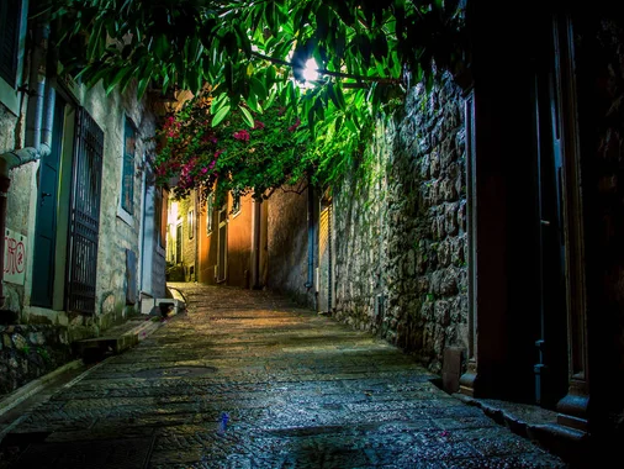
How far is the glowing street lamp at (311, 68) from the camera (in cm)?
482.6
